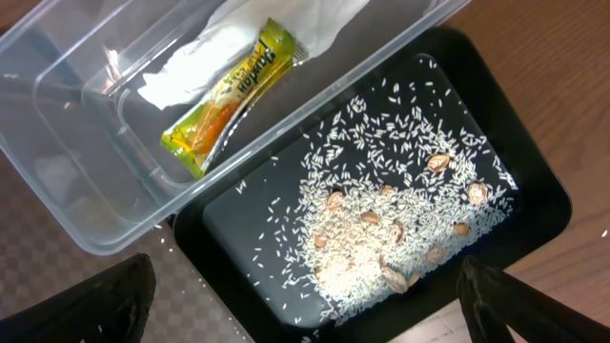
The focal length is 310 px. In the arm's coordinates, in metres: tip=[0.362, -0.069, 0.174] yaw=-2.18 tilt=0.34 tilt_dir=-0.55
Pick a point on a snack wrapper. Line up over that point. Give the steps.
Snack wrapper: pixel (193, 137)
Spot straight below the gripper: (307, 192)
Error right in the picture ≈ -0.092 m
Error up in the picture ≈ 0.047 m
Picture right, in the arm's axes = (cos(yaw), sin(yaw)) = (cos(-2.18), sin(-2.18)) = (-0.572, -0.820)
Picture up, in the arm's axes = (-sin(yaw), cos(yaw)) = (0.820, -0.572)
Move = error right × picture right + error up × picture up = -0.092 × (-0.572, -0.820) + 0.047 × (0.820, -0.572) = (0.091, 0.049) m
New position = tip + move = (0.362, -0.069) + (0.091, 0.049) = (0.453, -0.020) m
Length of the move = √(0.091² + 0.049²) = 0.103 m
Lined up before moving (within 0.02 m)? 0.103 ≥ 0.02, so no
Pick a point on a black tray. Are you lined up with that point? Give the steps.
Black tray: pixel (537, 223)
Spot straight below the gripper: (307, 192)
Error right in the picture ≈ 0.195 m
Error up in the picture ≈ -0.024 m
Picture right, in the arm's axes = (cos(yaw), sin(yaw)) = (cos(-2.18), sin(-2.18)) = (-0.572, -0.820)
Picture up, in the arm's axes = (-sin(yaw), cos(yaw)) = (0.820, -0.572)
Move = error right × picture right + error up × picture up = 0.195 × (-0.572, -0.820) + (-0.024) × (0.820, -0.572) = (-0.131, -0.146) m
New position = tip + move = (0.362, -0.069) + (-0.131, -0.146) = (0.231, -0.215) m
Length of the move = √((-0.131)² + (-0.146)²) = 0.196 m
Lined up (within 0.02 m)? 0.196 ≥ 0.02, so no
